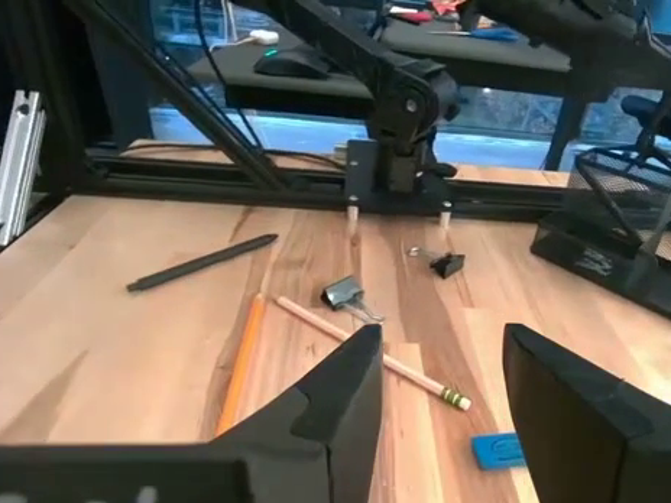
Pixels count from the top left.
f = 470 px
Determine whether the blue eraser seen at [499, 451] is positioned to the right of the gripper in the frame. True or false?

True

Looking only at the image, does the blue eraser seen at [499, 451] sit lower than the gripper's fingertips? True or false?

True

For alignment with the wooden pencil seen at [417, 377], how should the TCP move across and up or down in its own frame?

0.3 cm left, 13.9 cm down

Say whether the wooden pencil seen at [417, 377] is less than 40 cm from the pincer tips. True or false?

True

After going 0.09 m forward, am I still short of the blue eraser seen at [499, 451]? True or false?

True

